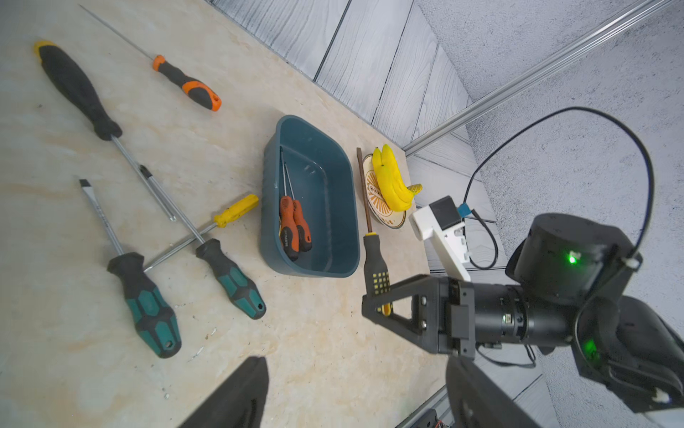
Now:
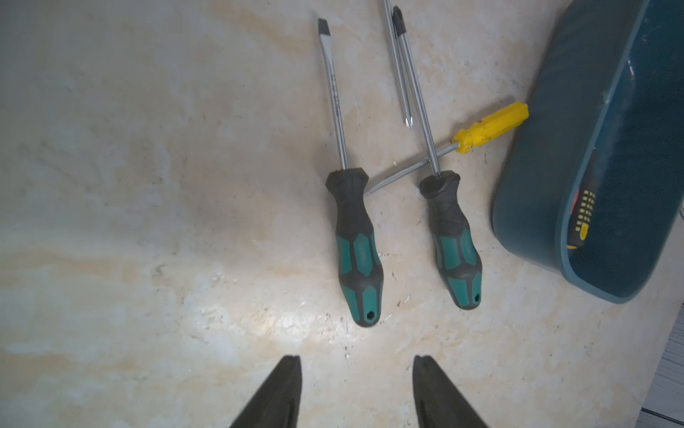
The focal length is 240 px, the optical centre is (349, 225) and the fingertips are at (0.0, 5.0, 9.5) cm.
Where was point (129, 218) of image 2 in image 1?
out of view
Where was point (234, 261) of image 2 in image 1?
[19, 352]
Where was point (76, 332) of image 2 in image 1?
out of view
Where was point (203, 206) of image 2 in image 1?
out of view
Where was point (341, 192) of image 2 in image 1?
[120, 270]
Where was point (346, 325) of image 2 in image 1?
[158, 369]
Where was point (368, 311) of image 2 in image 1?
[165, 341]
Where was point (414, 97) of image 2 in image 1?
[170, 205]
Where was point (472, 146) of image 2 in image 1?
[226, 222]
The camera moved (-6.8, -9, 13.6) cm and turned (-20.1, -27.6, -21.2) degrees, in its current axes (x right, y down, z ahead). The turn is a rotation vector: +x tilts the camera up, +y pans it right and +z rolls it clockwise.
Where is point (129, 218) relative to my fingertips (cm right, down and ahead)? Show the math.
Match in image 1: out of view, so can't triangulate
Depth by eye ~ 12.3 cm
Right of the camera = (x - centre x) * depth / focal length = (129 - 349) * 12.3 / 240 = -11.3 cm
Down from the camera = (y - centre y) * depth / focal length = (218 - 225) * 12.3 / 240 = -0.4 cm
Offset = (right, down, depth) - fingertips = (-11.3, -0.4, 12.3) - (0.0, 5.0, 9.5) = (-11.3, -5.4, 2.8) cm
Is that point where the fingertips would close? no
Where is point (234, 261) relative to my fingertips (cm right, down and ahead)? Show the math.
Match in image 1: (19, 352)
Lens distortion: small, but non-square pixels can throw off triangulation
Depth by eye ~ 14.5 cm
Right of the camera ~ -6.9 cm
Down from the camera ~ 2.0 cm
Offset = (right, down, depth) - fingertips = (-6.9, 2.0, 14.5) - (0.0, 5.0, 9.5) = (-6.9, -3.0, 5.0) cm
Is that point where the fingertips would close? no
